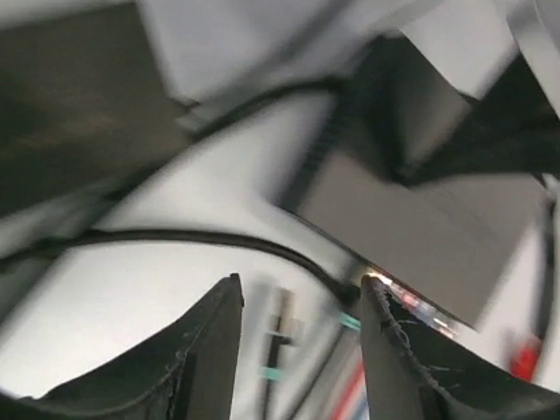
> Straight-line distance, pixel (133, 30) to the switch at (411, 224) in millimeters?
165 mm
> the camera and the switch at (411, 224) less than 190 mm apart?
no
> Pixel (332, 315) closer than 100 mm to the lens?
no
